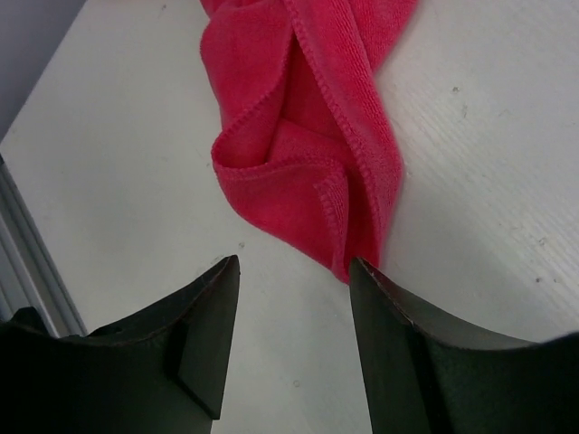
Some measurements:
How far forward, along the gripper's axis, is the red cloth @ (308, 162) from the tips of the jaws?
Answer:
Close to 2.5 inches.
